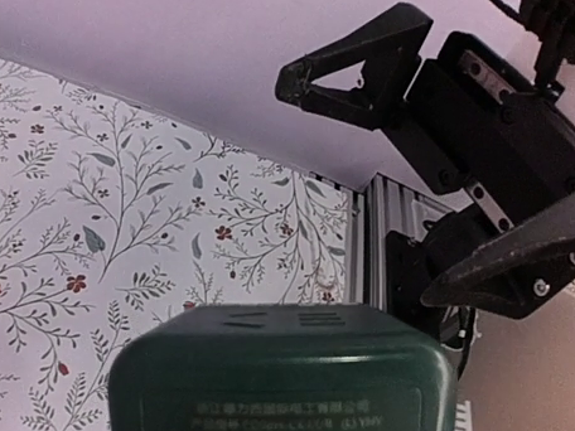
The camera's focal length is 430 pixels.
| range to the spot at (419,110) (inches) | 7.8 |
| camera range to the spot at (561,73) (inches) | 5.8 |
| the spot at (454,390) camera distance (inches) | 2.4 |
| the spot at (75,199) ↔ the spot at (454,390) distance (inches) | 16.2 |
| the spot at (22,204) range from camera (inches) | 14.3 |
| the spot at (25,219) vs the spot at (10,362) farther | spot at (25,219) |
| camera-to-spot at (75,199) distance (inches) | 15.5 |
